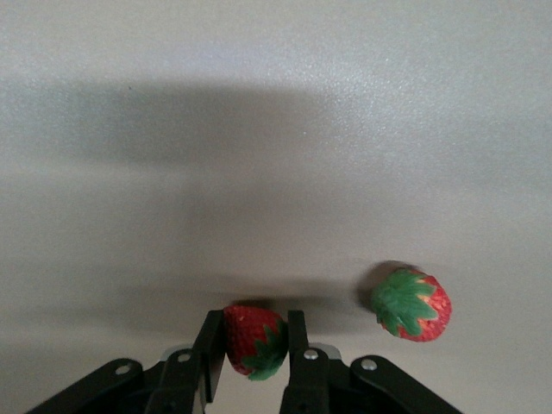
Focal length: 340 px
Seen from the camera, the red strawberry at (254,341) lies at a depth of 14.0cm.
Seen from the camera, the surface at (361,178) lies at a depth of 14.5cm.
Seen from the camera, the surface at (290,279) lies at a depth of 15.7cm.
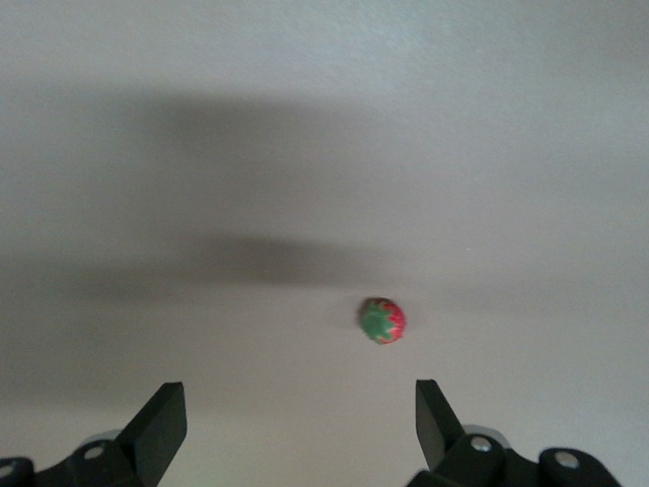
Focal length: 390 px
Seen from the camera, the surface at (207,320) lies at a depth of 29.8cm.
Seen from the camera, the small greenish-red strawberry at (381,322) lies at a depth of 28.3cm.
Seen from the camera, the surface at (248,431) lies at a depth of 34.5cm.
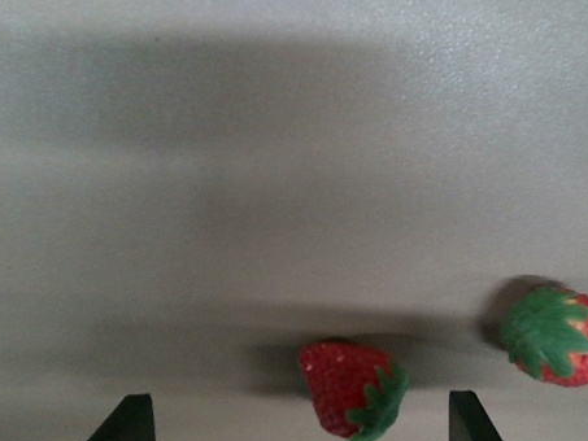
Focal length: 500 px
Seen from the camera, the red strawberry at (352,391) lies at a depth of 15.6cm.
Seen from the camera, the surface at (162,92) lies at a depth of 15.3cm.
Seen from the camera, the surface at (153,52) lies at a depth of 15.0cm.
